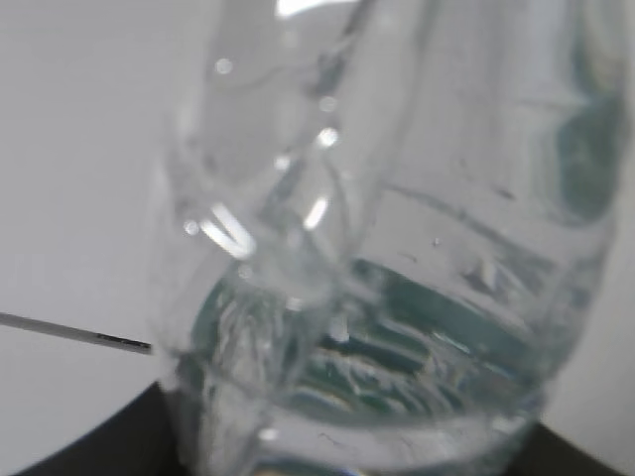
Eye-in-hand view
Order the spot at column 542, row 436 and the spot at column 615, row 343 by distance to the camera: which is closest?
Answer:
The spot at column 542, row 436.
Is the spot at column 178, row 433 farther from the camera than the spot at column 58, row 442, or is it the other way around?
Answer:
The spot at column 58, row 442.
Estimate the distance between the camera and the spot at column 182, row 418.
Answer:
8.1 cm.
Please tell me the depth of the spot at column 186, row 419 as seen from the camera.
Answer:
8.2 cm.
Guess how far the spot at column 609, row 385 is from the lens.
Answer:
24.1 cm.
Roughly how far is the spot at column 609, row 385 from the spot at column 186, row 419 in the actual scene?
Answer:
23.4 cm.
